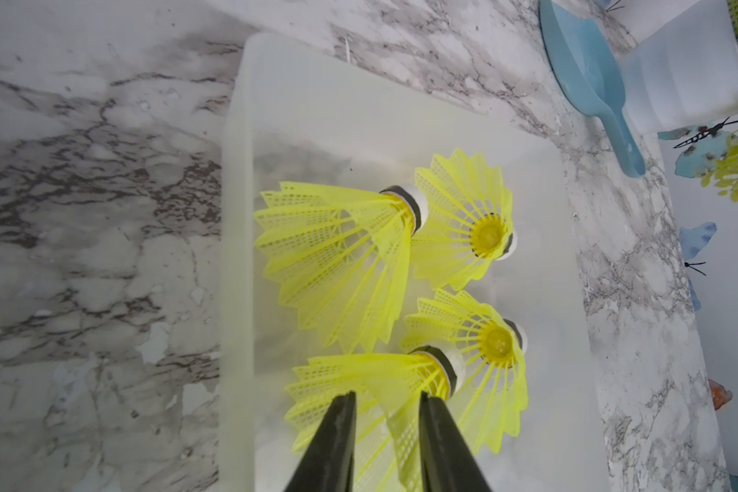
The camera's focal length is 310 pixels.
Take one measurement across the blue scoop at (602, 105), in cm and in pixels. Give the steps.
Real span ≈ 19.8 cm
Edge pixels: (556, 4), (635, 176)
Span in pixels = sqrt((635 - 556)^2 + (176 - 4)^2) = 189 px
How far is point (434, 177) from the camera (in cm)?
14.5
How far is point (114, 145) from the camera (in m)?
0.11
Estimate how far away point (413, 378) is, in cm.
11.5
